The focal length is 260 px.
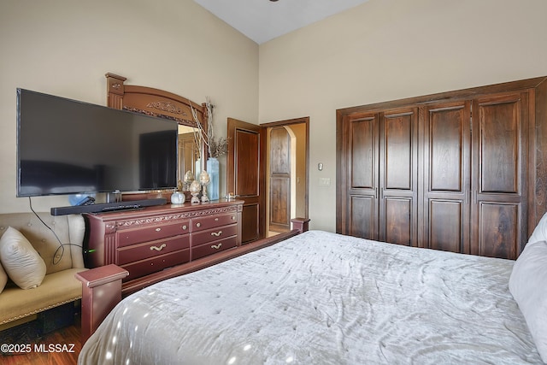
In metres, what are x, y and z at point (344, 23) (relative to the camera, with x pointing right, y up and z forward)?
(0.99, 2.24, 3.66)

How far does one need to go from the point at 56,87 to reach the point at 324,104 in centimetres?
311

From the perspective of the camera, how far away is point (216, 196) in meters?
3.72

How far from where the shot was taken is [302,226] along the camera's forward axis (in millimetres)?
2598

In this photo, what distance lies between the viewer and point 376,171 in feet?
11.2

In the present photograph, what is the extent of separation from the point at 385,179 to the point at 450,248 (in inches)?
41.5

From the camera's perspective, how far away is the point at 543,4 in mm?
2504

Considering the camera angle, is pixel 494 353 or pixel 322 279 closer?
pixel 494 353

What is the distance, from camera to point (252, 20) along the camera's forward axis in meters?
3.91

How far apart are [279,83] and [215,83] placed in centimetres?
110

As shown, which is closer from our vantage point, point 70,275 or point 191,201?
point 70,275

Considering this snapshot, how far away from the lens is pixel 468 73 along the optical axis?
9.32 feet

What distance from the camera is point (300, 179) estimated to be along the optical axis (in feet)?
19.6

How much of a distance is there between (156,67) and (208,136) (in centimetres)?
104

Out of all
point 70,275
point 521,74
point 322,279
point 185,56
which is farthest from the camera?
point 185,56

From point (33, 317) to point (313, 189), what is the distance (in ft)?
10.9

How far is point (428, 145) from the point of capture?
3.06 metres

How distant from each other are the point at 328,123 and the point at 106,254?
3125 mm

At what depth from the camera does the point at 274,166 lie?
19.8 feet

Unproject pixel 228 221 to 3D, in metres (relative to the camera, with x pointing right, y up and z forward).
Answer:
(-0.58, -0.51, 3.34)

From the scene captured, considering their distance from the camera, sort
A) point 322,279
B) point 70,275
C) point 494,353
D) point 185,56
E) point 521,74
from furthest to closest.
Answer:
point 185,56, point 521,74, point 70,275, point 322,279, point 494,353

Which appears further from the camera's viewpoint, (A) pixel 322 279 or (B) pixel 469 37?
(B) pixel 469 37

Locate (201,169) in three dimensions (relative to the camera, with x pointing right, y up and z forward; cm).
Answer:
(-100, 18, 358)
